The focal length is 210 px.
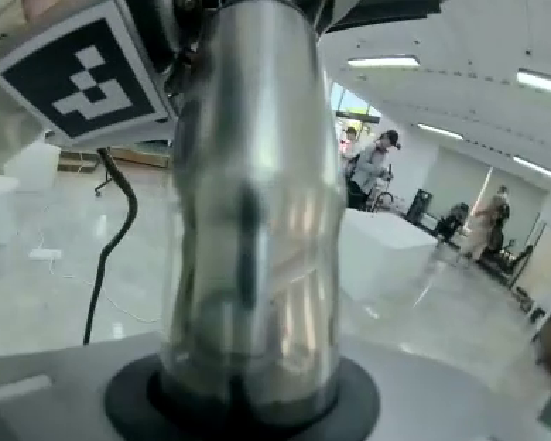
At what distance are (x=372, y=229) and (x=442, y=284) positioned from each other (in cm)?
190.4

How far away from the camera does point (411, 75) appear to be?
2973 millimetres

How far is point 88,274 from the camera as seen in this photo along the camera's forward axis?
3.319 ft

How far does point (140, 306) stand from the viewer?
1010 millimetres

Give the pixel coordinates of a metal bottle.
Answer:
(256, 204)

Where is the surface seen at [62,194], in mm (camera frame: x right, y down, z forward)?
(-2251, -258, 1617)

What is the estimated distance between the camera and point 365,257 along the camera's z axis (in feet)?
5.475

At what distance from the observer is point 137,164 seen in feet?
10.088

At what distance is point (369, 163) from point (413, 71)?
2146 millimetres

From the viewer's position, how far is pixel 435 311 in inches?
75.30

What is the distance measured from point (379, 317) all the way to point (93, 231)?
2426 millimetres

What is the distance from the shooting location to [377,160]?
242.4 cm

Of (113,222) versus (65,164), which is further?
(65,164)

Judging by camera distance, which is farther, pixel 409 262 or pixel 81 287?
pixel 409 262

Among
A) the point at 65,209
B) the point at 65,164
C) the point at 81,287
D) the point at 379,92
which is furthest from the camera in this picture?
the point at 379,92

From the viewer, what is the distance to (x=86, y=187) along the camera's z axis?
1.934 metres

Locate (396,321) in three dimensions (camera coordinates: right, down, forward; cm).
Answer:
(101.7, 84.0, 160.8)

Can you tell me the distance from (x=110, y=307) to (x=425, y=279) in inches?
132.82
